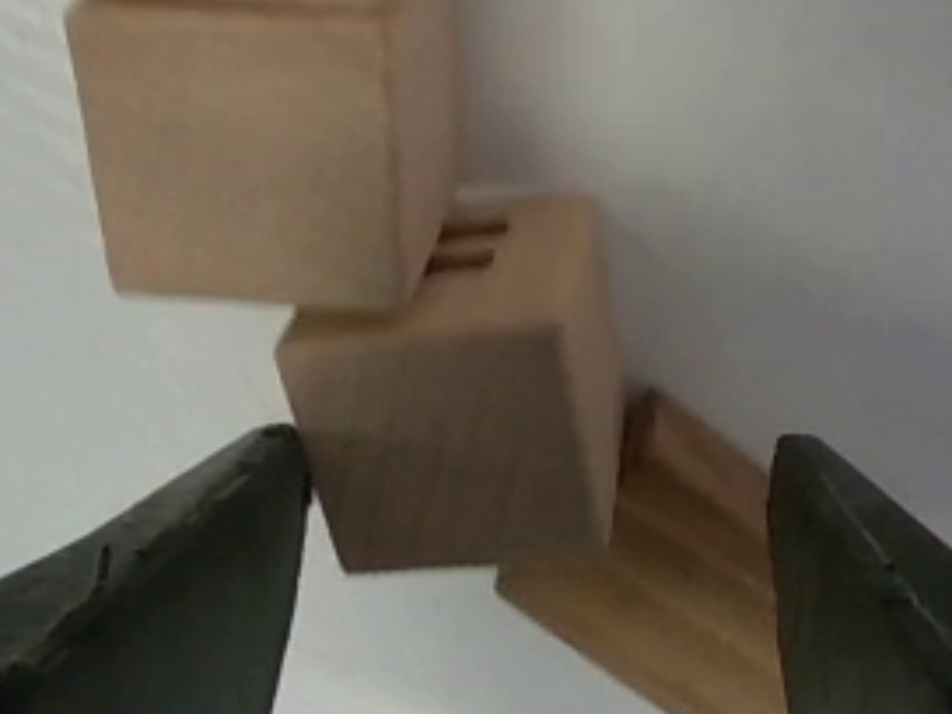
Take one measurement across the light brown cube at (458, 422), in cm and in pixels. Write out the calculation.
Physical span ≈ 3.3 cm
Edges: (433, 256), (479, 561)
Span in pixels = √((479 − 433)² + (561 − 256)²) = 308 px
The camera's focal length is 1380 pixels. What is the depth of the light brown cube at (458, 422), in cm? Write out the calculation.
Depth = focal length × physical span ÷ span in pixels = 1380 × 3.3 ÷ 308 = 14.8 cm
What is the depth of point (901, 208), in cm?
15.5
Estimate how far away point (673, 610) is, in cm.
16.8
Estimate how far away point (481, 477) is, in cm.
14.3
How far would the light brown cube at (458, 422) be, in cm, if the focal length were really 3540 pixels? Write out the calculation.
Depth = focal length × physical span ÷ span in pixels = 3540 × 3.3 ÷ 308 = 37.9 cm
